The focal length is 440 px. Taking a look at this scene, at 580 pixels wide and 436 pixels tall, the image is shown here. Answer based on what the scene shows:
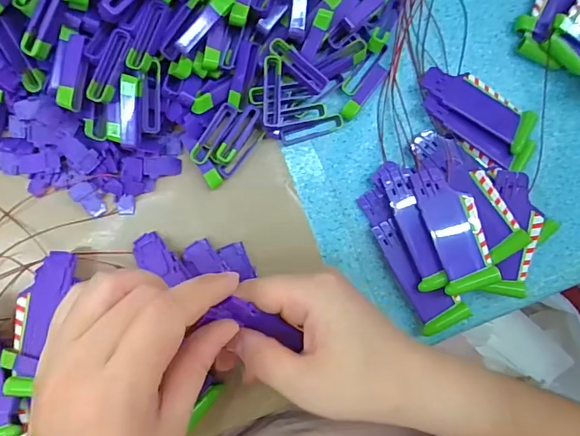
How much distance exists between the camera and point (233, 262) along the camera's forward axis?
0.318 metres

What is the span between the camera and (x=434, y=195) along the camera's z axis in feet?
1.017

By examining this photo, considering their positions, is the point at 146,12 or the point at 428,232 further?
the point at 428,232

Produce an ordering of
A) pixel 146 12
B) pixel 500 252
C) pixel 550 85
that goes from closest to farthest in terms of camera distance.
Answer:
pixel 146 12 < pixel 500 252 < pixel 550 85

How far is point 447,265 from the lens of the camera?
0.307 metres

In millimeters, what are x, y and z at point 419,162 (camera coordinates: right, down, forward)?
(96, -41, 320)

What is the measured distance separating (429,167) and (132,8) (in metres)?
0.225

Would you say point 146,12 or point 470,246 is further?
point 470,246

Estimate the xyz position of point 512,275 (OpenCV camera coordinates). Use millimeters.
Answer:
(163, 42, 318)

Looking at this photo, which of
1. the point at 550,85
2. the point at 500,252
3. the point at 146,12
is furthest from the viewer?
the point at 550,85

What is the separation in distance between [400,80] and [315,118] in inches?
2.90

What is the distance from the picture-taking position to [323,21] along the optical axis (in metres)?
0.291

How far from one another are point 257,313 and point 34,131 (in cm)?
19.9

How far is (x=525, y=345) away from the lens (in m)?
0.742

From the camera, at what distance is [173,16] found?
0.282 metres

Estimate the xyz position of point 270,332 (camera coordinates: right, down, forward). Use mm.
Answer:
(-10, 61, 233)

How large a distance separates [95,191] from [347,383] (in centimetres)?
21.9

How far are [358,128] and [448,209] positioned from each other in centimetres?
8.9

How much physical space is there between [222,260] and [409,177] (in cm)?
14.8

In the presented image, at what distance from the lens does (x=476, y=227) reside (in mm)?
306

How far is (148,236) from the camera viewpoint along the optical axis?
1.019 feet

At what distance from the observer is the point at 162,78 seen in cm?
28.9

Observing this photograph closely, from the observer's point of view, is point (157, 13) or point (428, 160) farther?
point (428, 160)
